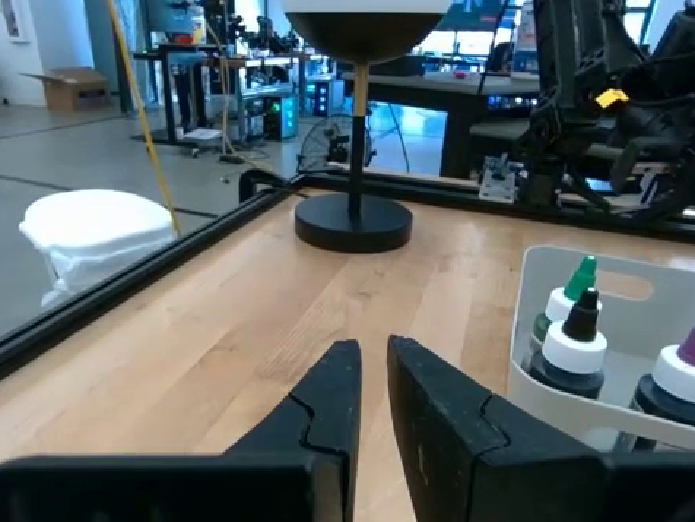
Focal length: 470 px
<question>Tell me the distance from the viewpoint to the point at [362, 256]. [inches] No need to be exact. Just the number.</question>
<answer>22</answer>
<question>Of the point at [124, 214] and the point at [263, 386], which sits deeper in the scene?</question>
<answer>point at [124, 214]</answer>
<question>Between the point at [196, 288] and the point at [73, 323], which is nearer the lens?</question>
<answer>point at [73, 323]</answer>
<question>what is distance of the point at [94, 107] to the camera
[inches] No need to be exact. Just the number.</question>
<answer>218</answer>
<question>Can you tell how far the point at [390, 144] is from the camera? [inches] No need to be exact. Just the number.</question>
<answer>143</answer>
